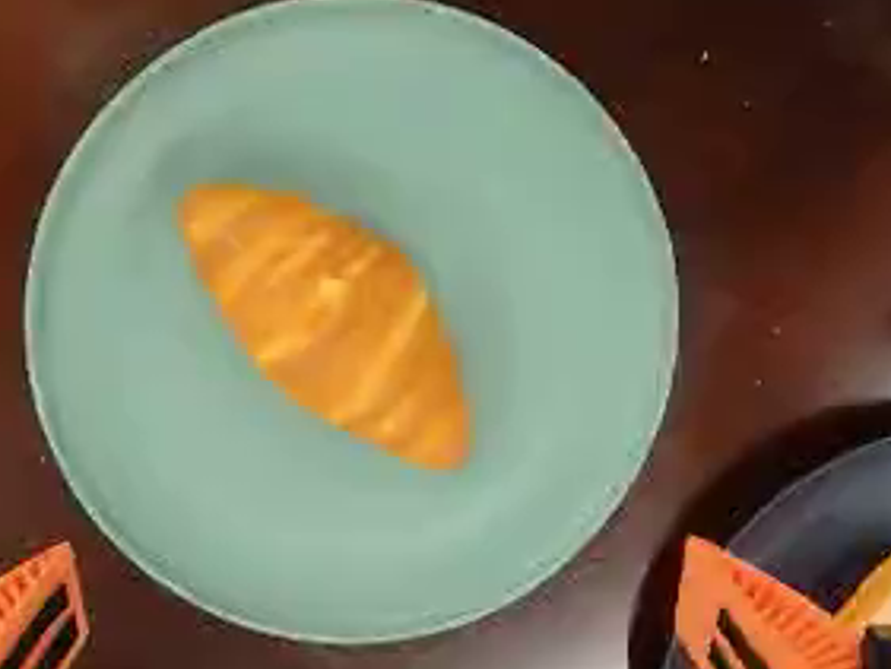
Operator: Give me the longest visible dimension of the croissant @ (325,302). No need to be exact.
Robot: 13cm.
Operator: open gripper how much for the croissant @ (325,302)? No need to be exact.
Robot: Maybe 6cm.
Operator: Tell me how wide the green plate is. No need to be exact.
Robot: Looks like 26cm.
Operator: Quick one: depth of the croissant @ (325,302)? No need to be exact.
Robot: Somewhere near 27cm.
